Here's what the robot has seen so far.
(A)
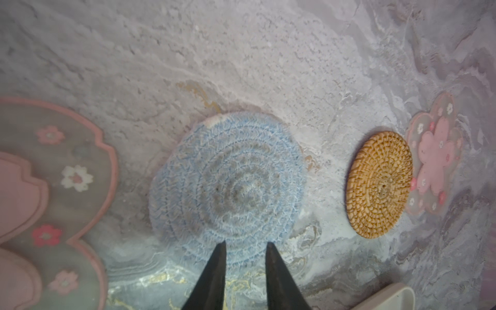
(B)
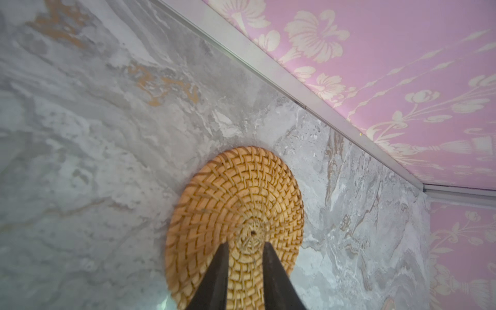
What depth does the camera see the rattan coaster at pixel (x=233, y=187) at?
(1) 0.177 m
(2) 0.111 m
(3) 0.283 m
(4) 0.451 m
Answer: 2
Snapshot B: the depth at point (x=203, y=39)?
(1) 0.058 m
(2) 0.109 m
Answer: 2
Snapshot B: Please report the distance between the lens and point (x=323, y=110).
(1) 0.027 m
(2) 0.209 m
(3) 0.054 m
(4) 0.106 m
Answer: 2
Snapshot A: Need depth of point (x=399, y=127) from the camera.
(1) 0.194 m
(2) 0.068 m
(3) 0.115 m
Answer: 1
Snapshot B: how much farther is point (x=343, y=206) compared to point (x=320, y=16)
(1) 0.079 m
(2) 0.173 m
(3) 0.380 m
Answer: 1
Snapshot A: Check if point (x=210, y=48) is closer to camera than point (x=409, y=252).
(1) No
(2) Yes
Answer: 2
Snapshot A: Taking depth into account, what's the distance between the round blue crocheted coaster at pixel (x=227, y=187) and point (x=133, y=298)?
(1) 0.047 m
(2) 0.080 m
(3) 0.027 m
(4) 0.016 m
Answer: 2
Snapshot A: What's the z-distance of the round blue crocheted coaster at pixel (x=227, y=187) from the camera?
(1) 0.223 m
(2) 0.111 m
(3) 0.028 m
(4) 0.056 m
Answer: 2
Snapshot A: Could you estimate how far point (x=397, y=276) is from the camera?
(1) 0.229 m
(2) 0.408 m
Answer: 1
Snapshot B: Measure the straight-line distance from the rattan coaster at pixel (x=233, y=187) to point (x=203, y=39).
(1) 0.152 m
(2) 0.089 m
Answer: 2
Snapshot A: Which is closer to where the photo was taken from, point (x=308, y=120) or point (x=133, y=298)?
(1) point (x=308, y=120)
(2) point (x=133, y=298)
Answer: 2
